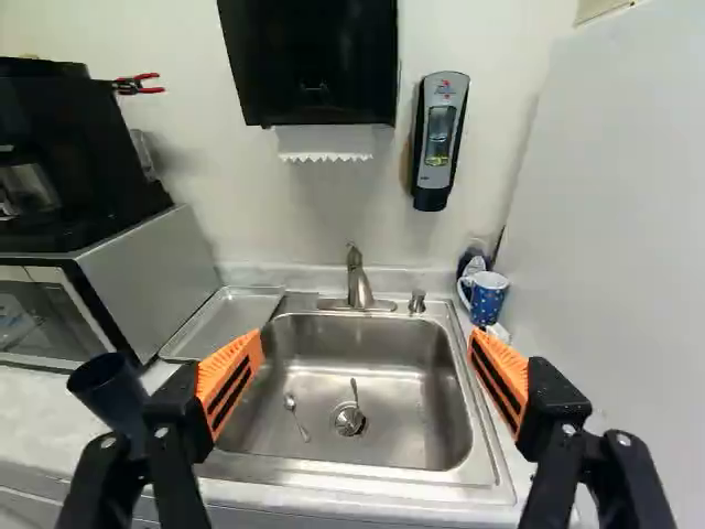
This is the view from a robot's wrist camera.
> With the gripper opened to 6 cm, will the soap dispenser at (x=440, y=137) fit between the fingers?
No.
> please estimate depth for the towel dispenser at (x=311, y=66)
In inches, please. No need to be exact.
Around 18 in.
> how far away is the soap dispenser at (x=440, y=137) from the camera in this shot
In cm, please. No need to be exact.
Looks like 60 cm.
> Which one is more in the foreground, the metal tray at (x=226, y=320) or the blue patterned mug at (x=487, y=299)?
The blue patterned mug sits closer.
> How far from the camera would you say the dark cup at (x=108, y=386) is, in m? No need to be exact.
Roughly 0.43 m from the viewpoint.
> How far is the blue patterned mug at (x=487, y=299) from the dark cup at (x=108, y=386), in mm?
Roughly 810 mm in a straight line.
